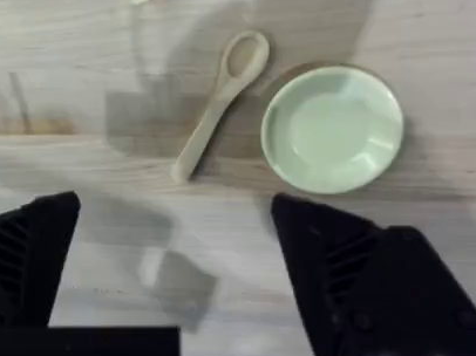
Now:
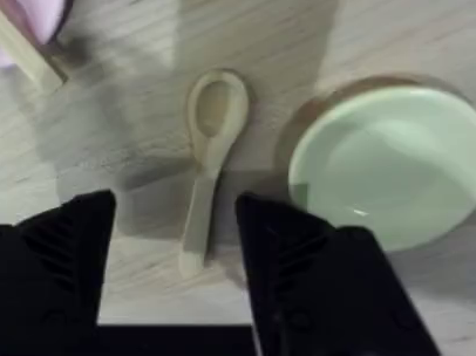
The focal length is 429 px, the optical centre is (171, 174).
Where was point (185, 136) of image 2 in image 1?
[215, 71]
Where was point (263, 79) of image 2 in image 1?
[282, 47]
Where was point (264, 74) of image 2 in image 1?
[284, 44]
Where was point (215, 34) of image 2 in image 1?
[262, 4]
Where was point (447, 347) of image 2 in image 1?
hidden
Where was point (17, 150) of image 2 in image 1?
[87, 42]
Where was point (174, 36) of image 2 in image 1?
out of view
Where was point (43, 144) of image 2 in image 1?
[109, 44]
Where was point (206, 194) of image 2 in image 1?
[213, 121]
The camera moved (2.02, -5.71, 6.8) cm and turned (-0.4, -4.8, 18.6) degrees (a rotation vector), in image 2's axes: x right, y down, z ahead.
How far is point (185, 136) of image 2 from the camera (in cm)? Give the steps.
In image 1: (215, 71)
Lens distortion: small
Without the rotation = (215, 71) rotated by (0.4, 4.8, -18.6) degrees = (215, 52)
Shift in y = 52 - 136 = -84 px
Pixels from centre = 52 - 174 = -122 px
Depth = (focal length · move down - pixels from centre · move ahead) / shift = (429 · (-5.71) - (-122) · 6.8) / (-84) = (-2449.59 - (-829.6)) / (-84) = -1619.99 / (-84) = 19.3 cm
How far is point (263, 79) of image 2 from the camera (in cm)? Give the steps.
In image 1: (282, 47)
Lens distortion: small
Without the rotation = (282, 47) rotated by (0.4, 4.8, -18.6) degrees = (272, 6)
Shift in y = 6 - 79 = -73 px
Pixels from centre = 6 - 174 = -168 px
Depth = (focal length · move down - pixels from centre · move ahead) / shift = (429 · (-5.71) - (-168) · 6.8) / (-73) = (-2449.59 - (-1142.4)) / (-73) = -1307.19 / (-73) = 17.9 cm
